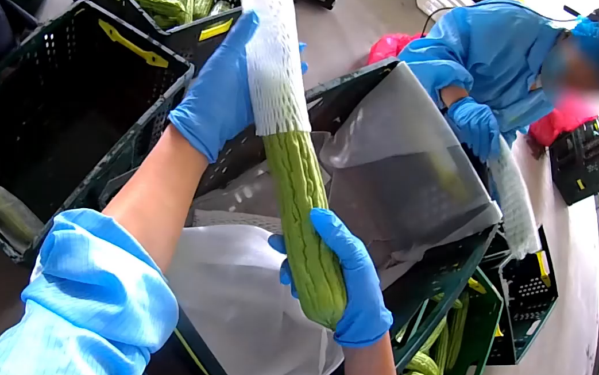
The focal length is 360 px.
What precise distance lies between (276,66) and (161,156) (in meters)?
0.152

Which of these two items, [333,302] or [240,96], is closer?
[333,302]

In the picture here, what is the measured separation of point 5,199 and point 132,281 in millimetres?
778

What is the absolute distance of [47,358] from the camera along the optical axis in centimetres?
15.3

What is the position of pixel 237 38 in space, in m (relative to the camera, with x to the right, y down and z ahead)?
(-0.058, -0.153, 0.338)

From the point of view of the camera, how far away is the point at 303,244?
1.111ft

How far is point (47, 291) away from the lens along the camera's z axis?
0.214 meters

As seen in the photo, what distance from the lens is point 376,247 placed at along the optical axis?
34.29 inches

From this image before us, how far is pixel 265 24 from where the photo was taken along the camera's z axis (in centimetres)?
35.9

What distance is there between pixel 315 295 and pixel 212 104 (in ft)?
0.692

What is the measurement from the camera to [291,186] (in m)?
0.350

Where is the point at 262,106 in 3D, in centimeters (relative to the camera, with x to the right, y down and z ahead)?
(-3.7, -8.3, 36.1)

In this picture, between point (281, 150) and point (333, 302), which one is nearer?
point (333, 302)

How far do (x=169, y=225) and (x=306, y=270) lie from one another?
13.5 cm

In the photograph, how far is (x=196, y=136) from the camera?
1.101ft

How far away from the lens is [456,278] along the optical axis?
1.862 ft

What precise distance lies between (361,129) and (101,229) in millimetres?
560

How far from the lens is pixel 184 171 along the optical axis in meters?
0.322

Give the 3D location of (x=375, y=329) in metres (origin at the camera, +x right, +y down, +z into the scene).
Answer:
(0.083, 0.141, 0.337)

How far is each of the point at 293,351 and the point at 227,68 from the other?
0.442 meters
